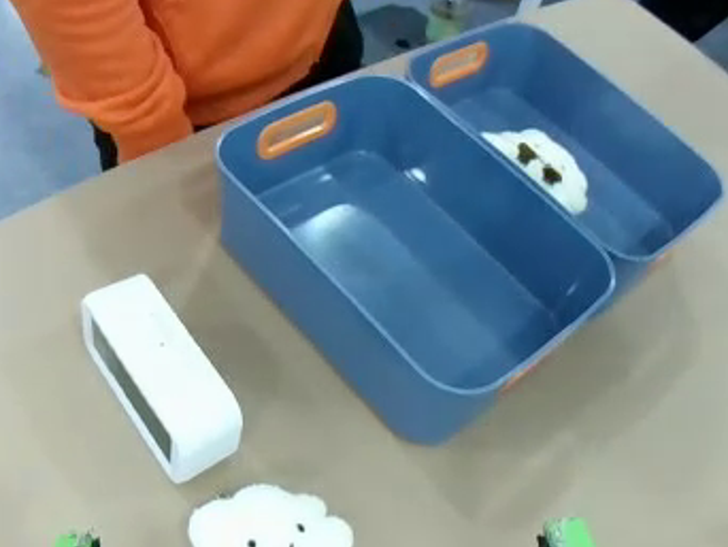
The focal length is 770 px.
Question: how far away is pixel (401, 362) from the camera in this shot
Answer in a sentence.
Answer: It's about 19.2 in away.

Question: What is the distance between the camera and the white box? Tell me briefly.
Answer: 18.2 in or so.

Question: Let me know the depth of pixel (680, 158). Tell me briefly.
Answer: Approximately 27.6 in.

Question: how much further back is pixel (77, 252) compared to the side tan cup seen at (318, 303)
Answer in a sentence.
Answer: No side tan cup in view, so I can't say.

